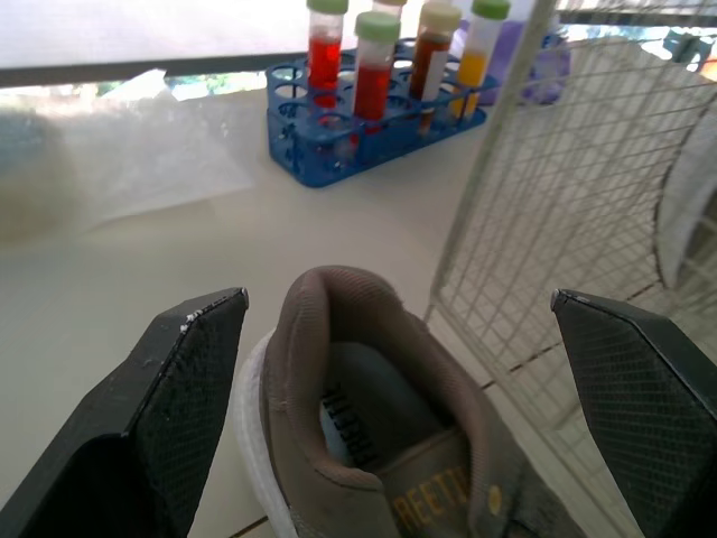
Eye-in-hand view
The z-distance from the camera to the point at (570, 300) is 9.6 cm.
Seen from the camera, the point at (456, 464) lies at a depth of 14.9 cm.
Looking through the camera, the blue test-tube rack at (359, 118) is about 38.5 cm away.
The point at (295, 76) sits 41.0 cm from the camera.
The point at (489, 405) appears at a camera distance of 15.9 cm.
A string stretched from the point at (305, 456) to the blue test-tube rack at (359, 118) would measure 31.4 cm.
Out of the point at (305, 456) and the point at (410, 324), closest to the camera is the point at (305, 456).
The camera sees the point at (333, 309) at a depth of 16.2 cm.
